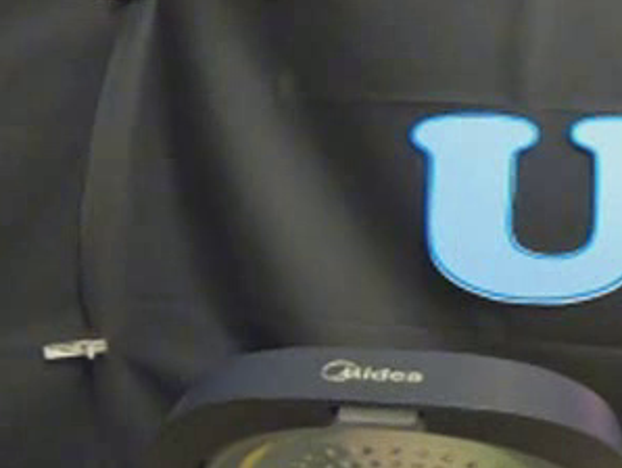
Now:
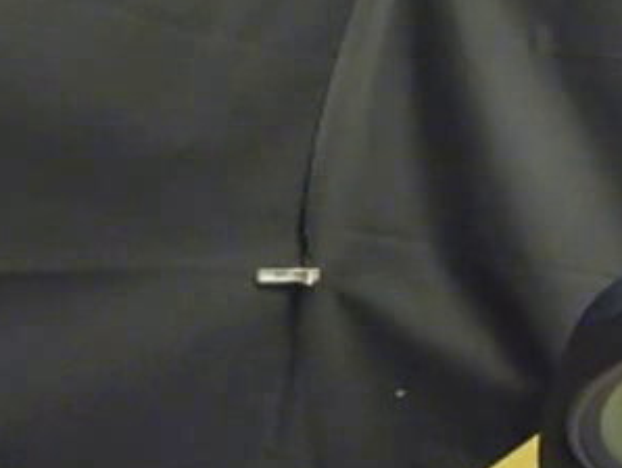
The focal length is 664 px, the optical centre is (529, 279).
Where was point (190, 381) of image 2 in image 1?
[3, 459]
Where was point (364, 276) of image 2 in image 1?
[149, 343]
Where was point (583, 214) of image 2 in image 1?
[338, 261]
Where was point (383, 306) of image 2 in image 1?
[171, 369]
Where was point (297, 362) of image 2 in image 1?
[103, 430]
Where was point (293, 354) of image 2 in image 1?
[98, 422]
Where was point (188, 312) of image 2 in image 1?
out of view
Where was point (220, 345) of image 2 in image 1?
[24, 422]
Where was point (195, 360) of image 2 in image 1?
[3, 438]
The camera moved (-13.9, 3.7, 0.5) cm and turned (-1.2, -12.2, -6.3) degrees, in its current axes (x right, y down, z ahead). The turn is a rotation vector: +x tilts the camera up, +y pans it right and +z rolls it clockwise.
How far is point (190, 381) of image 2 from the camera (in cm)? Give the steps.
In image 1: (3, 459)
Lens distortion: too large to triangulate
Depth by eye ~ 87.1 cm
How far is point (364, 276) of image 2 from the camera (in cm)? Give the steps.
In image 1: (149, 343)
Lens distortion: too large to triangulate
Depth by eye ~ 101.5 cm
